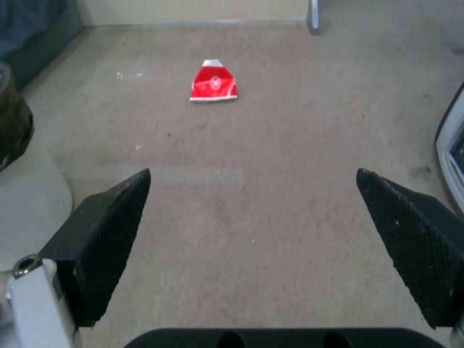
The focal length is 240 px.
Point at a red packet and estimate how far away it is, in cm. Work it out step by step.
Location: (214, 82)
Opposite edges: (193, 80), (235, 80)
Size in the image = 235 - 193 = 42 px
True size: about 15.0 cm
Distance from the camera = focal length * true size / size in the image = 240 * 15.0 / 42 = 85.7 cm
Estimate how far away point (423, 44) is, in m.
0.961
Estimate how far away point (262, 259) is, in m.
0.473
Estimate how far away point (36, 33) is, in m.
1.002
